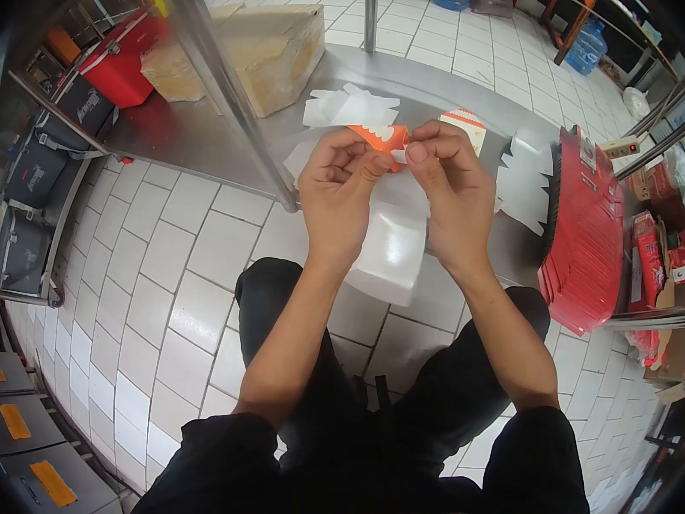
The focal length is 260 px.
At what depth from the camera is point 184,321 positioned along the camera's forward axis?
2.261 ft

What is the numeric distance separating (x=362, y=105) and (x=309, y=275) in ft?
1.767

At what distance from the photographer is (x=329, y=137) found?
202mm

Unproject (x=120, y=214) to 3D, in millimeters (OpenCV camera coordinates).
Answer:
(-893, -166, 772)

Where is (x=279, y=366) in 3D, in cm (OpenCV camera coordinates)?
(-7.0, 12.2, 27.0)

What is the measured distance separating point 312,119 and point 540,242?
0.657 m

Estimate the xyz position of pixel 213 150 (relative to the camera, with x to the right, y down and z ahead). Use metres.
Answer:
(-0.337, -0.278, 0.589)

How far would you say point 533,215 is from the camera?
1.743 feet

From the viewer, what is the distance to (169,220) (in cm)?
74.9

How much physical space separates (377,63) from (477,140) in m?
0.459

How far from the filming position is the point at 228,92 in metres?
0.238

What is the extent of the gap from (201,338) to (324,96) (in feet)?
2.519

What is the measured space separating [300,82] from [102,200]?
1.020 metres

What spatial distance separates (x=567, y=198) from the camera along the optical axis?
0.418m

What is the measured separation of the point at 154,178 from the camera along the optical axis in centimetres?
78.7

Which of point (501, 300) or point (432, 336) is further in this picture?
point (432, 336)

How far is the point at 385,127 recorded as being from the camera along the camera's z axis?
19.4cm

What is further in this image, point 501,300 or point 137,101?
point 137,101

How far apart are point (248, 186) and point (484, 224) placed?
0.527m

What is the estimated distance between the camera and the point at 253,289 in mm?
370
